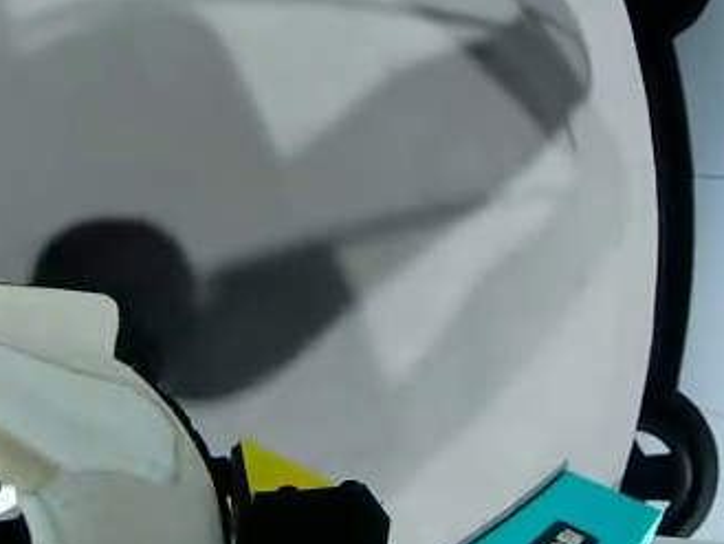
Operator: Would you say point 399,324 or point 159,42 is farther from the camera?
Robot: Point 399,324
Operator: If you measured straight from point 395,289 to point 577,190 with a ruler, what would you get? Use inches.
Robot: 9.7 in
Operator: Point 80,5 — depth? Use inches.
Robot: 6.2 in
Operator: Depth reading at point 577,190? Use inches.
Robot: 16.0 in
